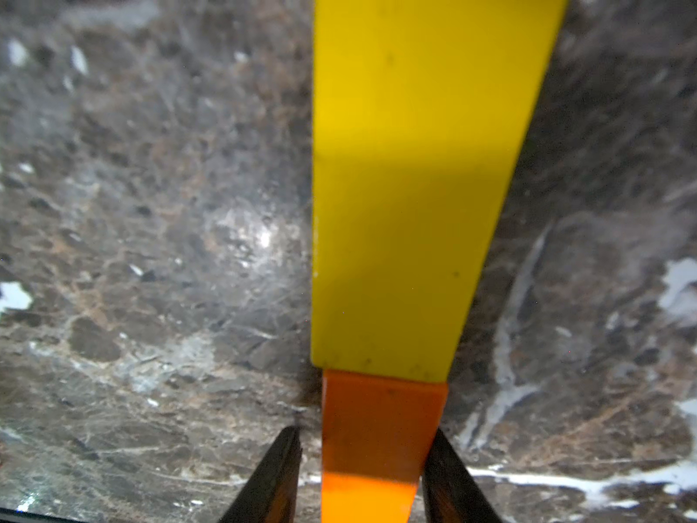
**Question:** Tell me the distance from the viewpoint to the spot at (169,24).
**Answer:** Depth: 5.2 centimetres.

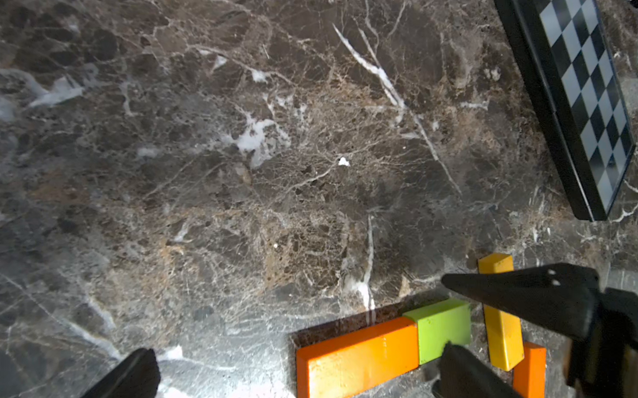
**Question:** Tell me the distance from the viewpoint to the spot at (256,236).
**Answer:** Depth: 16.5 centimetres.

